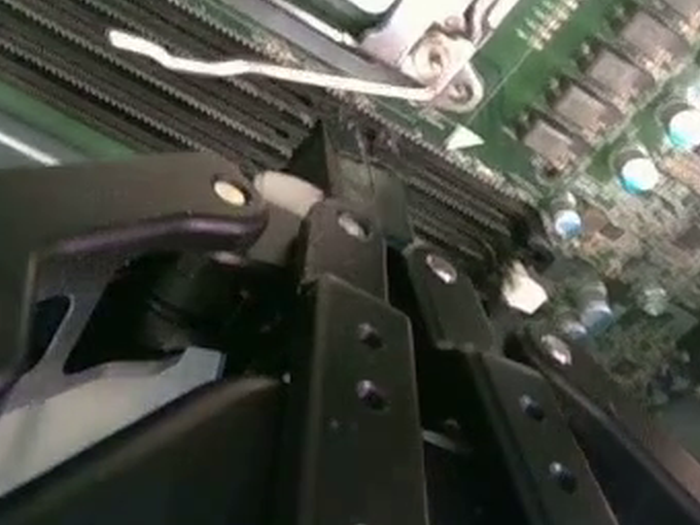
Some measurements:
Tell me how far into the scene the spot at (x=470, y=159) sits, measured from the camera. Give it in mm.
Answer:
199 millimetres
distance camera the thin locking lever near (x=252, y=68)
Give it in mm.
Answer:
180 millimetres
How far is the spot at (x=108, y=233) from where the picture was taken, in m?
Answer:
0.089 metres
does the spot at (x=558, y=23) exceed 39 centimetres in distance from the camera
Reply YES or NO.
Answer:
NO
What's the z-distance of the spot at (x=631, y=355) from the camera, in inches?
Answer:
9.5 inches
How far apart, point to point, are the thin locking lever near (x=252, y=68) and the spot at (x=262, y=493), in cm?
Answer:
12.5 centimetres
